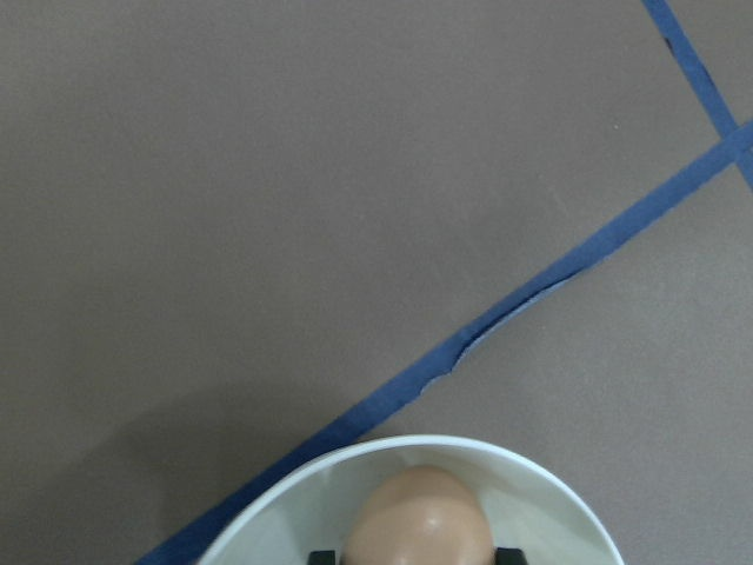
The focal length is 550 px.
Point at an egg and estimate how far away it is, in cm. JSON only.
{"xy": [422, 518], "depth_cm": 15.2}
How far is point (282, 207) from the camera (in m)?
0.17
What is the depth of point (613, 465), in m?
0.19
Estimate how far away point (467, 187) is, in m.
0.19
